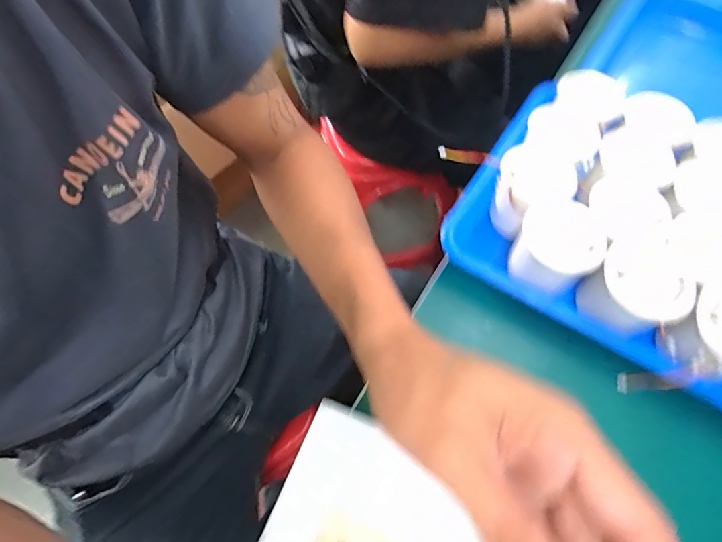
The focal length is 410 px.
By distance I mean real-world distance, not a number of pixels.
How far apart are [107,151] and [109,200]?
0.037m

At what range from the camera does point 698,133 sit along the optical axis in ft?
1.129

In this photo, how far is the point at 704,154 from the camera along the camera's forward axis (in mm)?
336

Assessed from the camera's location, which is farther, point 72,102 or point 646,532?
point 72,102

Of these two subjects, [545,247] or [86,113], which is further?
[545,247]

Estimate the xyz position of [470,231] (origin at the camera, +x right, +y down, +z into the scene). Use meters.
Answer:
(0.093, -0.033, 0.346)

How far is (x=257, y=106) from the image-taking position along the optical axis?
291 mm

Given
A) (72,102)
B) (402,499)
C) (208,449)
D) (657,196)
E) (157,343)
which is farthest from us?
(208,449)

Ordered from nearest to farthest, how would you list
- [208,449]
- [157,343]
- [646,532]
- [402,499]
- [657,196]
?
[646,532] → [402,499] → [657,196] → [157,343] → [208,449]

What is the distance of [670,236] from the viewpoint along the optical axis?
0.295m

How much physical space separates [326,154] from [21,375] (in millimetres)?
265

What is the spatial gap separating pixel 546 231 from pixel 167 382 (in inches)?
13.66

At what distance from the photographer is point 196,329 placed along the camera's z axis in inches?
15.53

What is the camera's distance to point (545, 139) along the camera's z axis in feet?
1.148

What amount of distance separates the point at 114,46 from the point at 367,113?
533mm

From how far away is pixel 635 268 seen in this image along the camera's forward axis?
0.280m

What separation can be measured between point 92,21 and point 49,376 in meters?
0.234

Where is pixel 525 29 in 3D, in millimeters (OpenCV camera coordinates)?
(273, -400, 675)

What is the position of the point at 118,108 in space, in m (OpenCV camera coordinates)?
(-0.125, -0.084, 0.210)

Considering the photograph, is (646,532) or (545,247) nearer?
(646,532)

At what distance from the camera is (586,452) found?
0.155 meters

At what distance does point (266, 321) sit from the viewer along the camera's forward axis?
46.7 centimetres

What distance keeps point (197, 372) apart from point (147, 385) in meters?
0.042
